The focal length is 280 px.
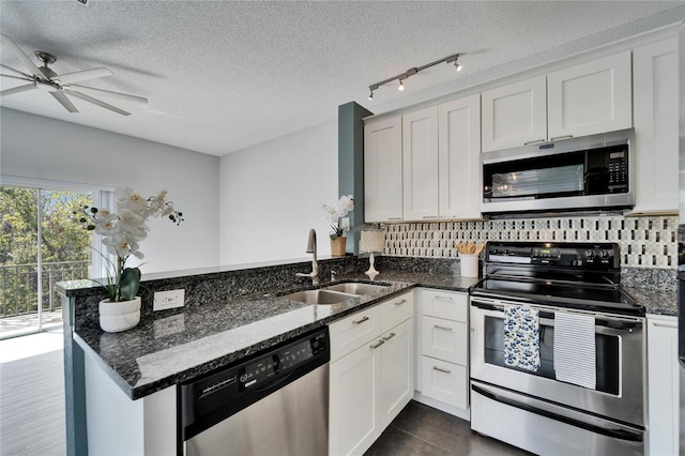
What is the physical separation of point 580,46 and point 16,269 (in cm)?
638

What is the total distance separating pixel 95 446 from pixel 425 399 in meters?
1.92

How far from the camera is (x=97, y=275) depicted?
411 cm

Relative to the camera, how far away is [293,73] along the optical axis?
2480 millimetres

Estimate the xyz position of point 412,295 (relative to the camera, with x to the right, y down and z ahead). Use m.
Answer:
(0.51, 0.50, 2.05)

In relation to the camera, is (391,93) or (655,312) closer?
(655,312)

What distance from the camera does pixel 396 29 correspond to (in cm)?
192

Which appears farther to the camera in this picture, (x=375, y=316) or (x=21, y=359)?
(x=21, y=359)

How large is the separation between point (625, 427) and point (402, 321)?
46.3 inches

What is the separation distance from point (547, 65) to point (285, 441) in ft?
8.61

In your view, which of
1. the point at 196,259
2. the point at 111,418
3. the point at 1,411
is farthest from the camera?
the point at 196,259

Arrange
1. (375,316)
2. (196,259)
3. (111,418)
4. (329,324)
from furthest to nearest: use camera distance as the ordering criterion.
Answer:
(196,259), (375,316), (329,324), (111,418)

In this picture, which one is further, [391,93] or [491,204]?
[391,93]

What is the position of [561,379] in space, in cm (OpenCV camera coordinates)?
(118, 82, 152)

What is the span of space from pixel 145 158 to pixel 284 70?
315 cm

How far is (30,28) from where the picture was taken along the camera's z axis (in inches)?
74.8

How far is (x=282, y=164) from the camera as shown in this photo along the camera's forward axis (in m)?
4.23

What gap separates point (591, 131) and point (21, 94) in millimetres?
5052

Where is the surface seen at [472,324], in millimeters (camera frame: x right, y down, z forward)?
(845, 630, 1823)

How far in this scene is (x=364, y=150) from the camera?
9.21 feet

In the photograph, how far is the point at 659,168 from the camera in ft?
5.29

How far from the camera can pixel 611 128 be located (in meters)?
1.72

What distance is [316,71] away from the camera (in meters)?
2.44
